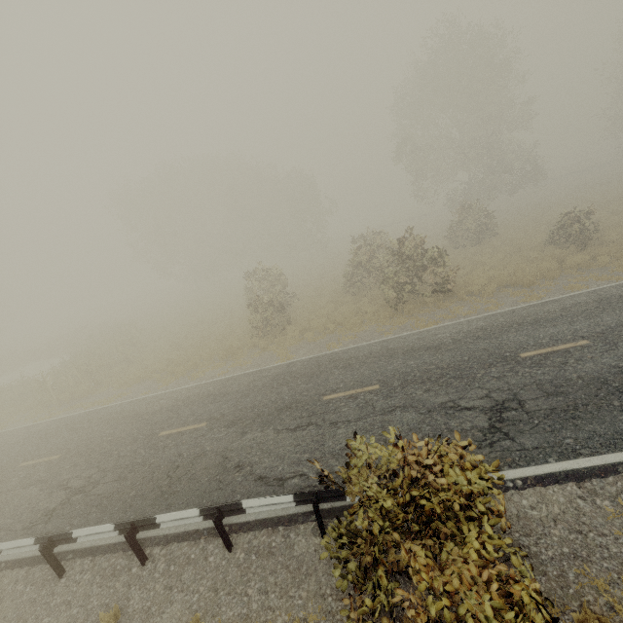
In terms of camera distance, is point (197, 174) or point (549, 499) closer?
point (549, 499)

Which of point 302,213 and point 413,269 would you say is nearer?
point 413,269

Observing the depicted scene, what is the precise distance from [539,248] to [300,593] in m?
20.0

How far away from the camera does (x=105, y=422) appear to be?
42.3ft

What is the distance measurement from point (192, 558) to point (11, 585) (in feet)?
14.7

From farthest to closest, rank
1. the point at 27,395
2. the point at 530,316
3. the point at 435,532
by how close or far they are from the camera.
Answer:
the point at 27,395, the point at 530,316, the point at 435,532

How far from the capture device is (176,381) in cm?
1571

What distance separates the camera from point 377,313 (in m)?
15.8

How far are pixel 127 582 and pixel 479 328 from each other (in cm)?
1193

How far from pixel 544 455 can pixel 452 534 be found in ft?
12.4

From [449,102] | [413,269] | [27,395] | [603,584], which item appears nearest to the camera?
[603,584]

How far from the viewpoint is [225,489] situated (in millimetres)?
7504

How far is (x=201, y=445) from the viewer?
9367mm

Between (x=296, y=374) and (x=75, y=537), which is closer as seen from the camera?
(x=75, y=537)

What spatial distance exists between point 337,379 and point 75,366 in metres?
17.6

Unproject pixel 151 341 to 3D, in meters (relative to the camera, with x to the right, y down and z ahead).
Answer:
(-12.57, 2.33, 24.45)

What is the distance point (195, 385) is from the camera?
551 inches

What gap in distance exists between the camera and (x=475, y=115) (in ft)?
104

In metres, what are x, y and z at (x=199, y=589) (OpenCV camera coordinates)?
(-2.05, 5.06, 5.67)

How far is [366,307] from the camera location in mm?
17172

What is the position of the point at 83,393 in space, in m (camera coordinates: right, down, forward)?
(-12.85, 4.63, 17.53)
